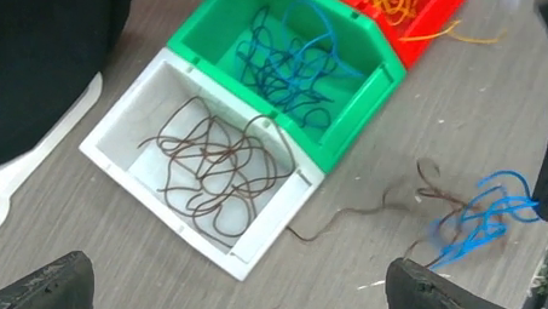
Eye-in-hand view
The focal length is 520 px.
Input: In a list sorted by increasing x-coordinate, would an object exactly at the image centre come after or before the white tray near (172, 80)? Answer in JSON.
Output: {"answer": "after"}
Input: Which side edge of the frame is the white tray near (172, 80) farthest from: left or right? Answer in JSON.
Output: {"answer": "right"}
